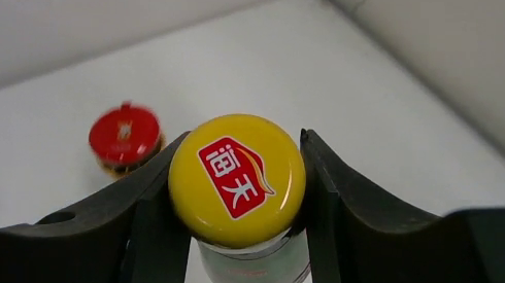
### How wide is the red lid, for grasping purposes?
Somewhere near 6.5 centimeters.

